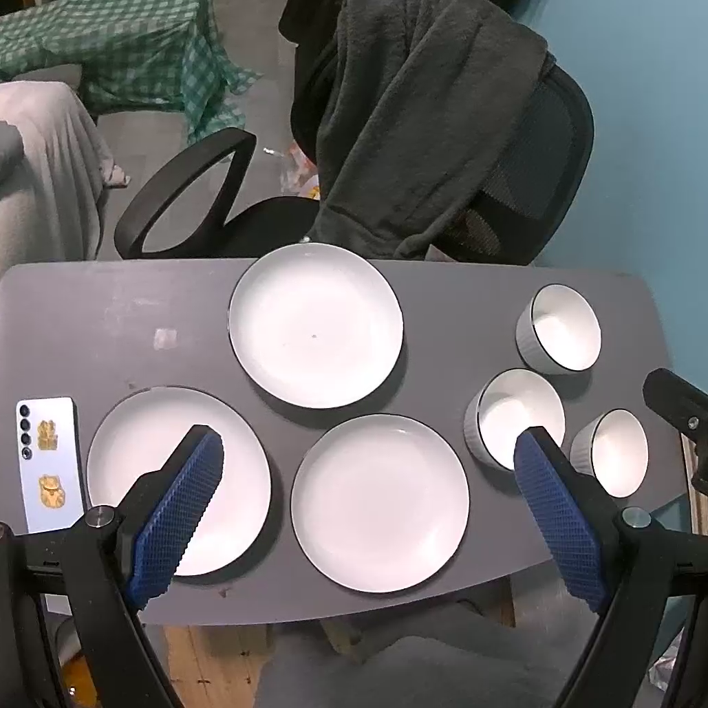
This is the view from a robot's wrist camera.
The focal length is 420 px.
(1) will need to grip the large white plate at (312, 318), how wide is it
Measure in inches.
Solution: About 6.5 inches, judging by the image.
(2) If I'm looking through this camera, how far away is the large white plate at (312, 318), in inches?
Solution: I'd estimate 16.4 inches.
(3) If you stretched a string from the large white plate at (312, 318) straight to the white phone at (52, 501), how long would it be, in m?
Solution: That's roughly 0.320 metres.
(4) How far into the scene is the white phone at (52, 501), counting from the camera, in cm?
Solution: I'd say 28.2 centimetres.
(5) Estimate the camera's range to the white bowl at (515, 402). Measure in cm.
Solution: Close to 44.1 centimetres.
